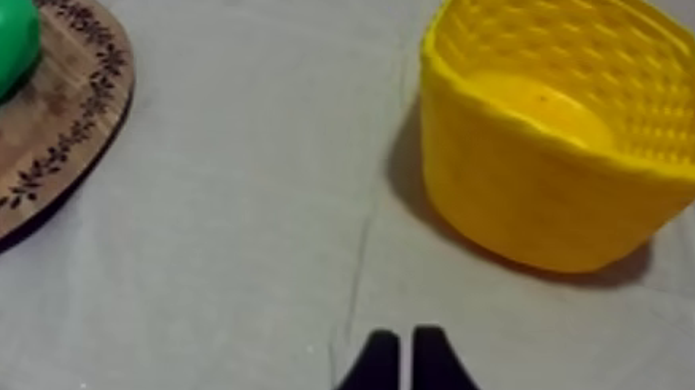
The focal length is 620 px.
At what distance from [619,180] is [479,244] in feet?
0.329

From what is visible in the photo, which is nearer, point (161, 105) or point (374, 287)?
point (374, 287)

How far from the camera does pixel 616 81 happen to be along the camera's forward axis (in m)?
0.439

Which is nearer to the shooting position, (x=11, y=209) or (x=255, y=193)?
(x=11, y=209)

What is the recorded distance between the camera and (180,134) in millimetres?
371

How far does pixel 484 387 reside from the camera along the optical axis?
285mm

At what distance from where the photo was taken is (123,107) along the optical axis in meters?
0.363

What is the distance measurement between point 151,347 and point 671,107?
0.359 meters

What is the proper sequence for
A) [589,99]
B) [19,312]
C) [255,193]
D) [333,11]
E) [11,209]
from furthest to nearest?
[333,11] → [589,99] → [255,193] → [11,209] → [19,312]

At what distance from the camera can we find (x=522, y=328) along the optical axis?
0.315 m

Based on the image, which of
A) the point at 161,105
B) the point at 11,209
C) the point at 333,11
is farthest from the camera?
the point at 333,11

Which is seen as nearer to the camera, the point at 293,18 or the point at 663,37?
the point at 663,37

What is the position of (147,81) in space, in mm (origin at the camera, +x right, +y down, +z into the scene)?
(-137, -76, 400)

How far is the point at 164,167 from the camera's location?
35.0cm

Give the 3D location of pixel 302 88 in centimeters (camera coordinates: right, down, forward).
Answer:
(-3.1, -7.3, 42.1)

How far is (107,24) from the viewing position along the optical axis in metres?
0.417

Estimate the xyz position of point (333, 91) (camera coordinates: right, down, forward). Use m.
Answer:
(-0.010, -0.071, 0.424)

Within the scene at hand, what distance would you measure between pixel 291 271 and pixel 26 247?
145mm

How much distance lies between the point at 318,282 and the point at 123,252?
0.104 meters

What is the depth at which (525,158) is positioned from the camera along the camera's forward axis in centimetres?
28.2

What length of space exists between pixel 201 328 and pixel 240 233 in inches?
2.44

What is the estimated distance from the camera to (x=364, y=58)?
1.499ft

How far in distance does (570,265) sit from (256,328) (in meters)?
0.176
